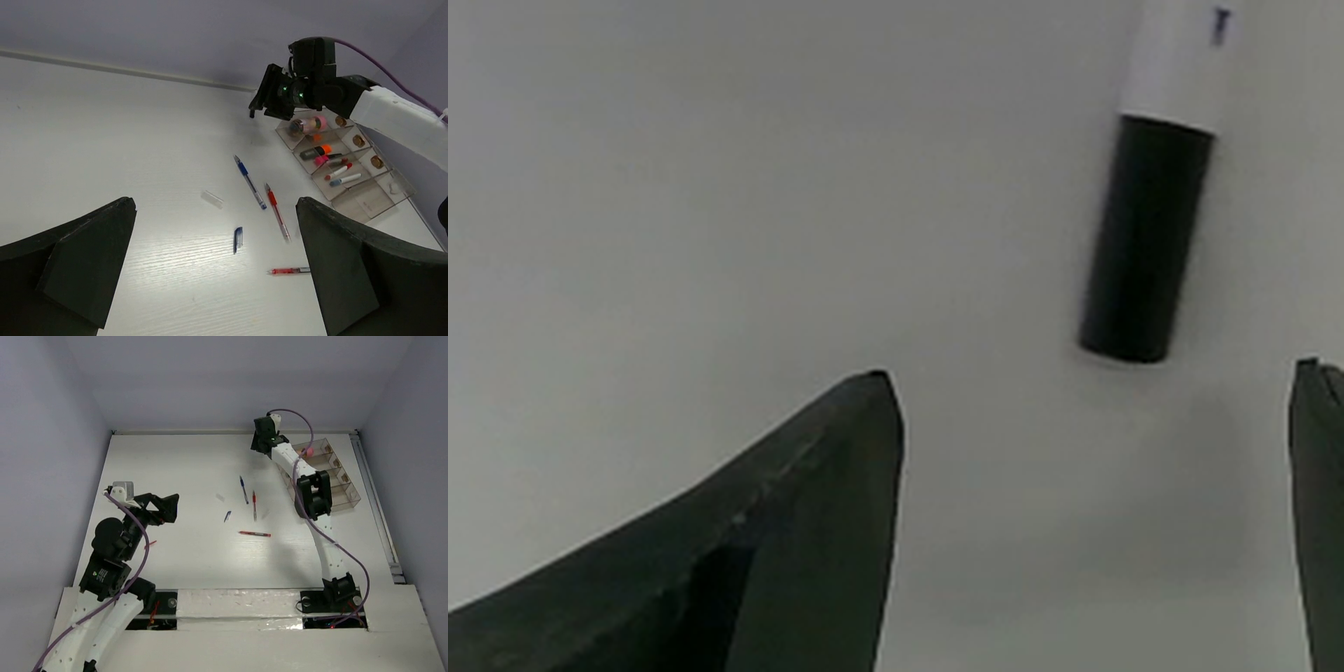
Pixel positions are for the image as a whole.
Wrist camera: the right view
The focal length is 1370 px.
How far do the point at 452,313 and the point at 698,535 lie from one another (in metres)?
0.12

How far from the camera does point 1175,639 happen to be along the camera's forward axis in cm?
18.2

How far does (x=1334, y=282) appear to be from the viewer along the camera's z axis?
0.17m

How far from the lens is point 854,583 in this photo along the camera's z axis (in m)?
0.13

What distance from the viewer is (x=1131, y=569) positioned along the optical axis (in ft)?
0.60

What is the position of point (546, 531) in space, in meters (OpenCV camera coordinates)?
(-0.049, 0.027, 0.209)

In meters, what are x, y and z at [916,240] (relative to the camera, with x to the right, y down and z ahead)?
(0.003, -0.013, 0.190)

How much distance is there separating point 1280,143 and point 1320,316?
2.3cm

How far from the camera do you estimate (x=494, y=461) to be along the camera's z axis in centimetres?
21.1

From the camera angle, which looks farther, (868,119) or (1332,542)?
(868,119)

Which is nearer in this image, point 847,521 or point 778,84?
point 847,521

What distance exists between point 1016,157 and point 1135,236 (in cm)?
2.1

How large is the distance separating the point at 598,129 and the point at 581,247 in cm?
1.7

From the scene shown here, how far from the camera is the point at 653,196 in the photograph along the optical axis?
20.1 centimetres

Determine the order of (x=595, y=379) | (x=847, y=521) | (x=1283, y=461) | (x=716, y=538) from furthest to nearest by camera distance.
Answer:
(x=595, y=379)
(x=1283, y=461)
(x=847, y=521)
(x=716, y=538)

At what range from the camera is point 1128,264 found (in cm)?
17.5

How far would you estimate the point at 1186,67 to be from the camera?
175 millimetres

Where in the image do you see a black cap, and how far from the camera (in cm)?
(1145, 240), 17.4 cm
